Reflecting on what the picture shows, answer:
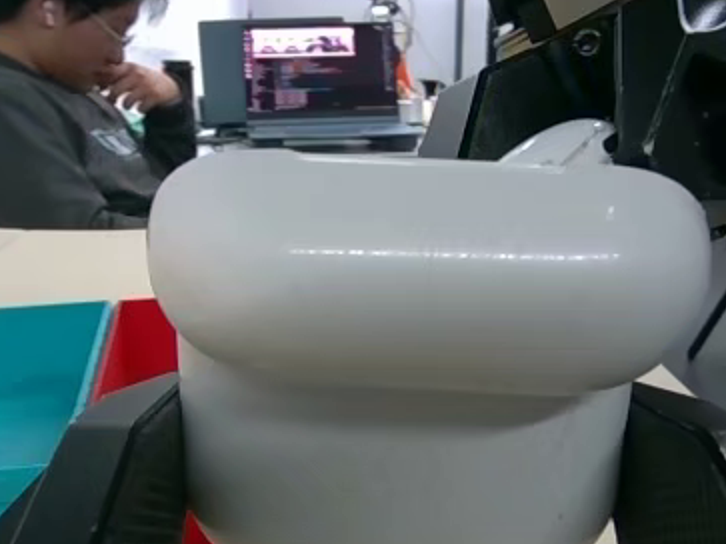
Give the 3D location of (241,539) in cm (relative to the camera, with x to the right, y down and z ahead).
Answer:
(-1.4, 3.1, 8.7)

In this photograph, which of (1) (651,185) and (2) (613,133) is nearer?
(1) (651,185)

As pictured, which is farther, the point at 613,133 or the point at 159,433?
the point at 613,133

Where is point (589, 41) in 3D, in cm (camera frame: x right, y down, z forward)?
(4.2, -4.3, 15.4)

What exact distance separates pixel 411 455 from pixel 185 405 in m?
0.026

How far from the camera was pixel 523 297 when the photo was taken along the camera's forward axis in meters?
0.072

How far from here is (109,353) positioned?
0.325m

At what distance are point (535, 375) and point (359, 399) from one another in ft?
0.060

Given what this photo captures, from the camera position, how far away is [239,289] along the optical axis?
2.87 inches

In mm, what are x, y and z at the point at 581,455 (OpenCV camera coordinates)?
(23, 20, 84)

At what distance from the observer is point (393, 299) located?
72 millimetres

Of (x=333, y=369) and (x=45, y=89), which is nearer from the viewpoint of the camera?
(x=333, y=369)

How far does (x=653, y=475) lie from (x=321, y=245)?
0.044 meters

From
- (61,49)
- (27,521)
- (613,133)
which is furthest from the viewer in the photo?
(61,49)

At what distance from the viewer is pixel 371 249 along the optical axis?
0.239 feet

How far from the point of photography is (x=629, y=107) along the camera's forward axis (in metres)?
0.122

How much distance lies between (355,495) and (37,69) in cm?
103.4

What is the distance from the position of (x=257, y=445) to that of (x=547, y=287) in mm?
35

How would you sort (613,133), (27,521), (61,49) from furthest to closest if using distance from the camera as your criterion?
(61,49) > (613,133) > (27,521)

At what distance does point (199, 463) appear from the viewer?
0.087 metres

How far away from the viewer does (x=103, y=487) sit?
0.067 metres

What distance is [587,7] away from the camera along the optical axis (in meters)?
0.148
